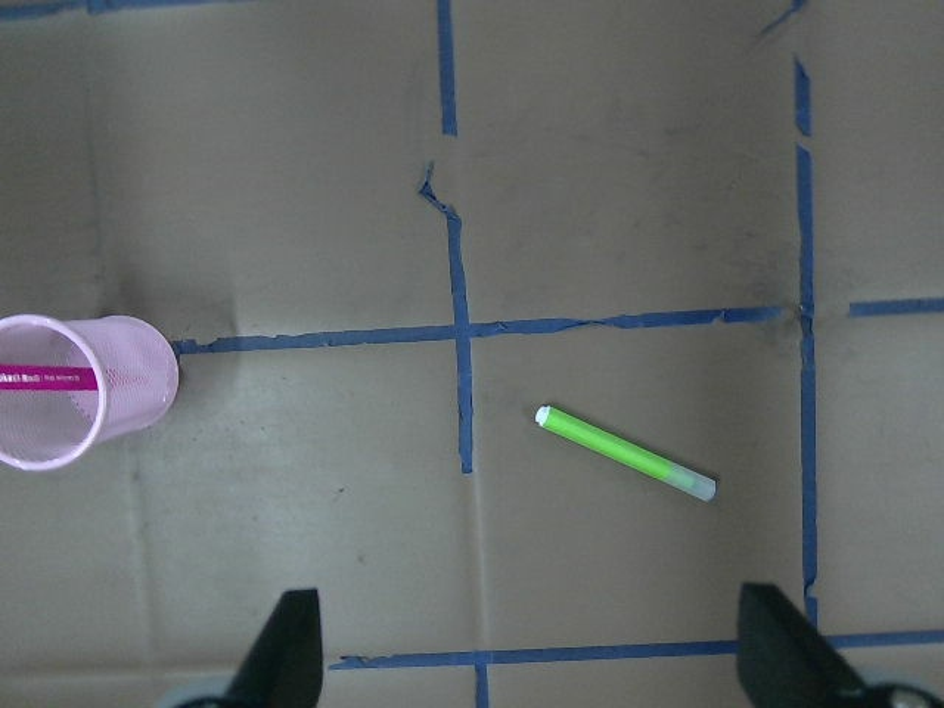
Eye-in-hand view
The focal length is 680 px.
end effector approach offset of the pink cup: 11.6 inches
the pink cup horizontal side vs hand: left
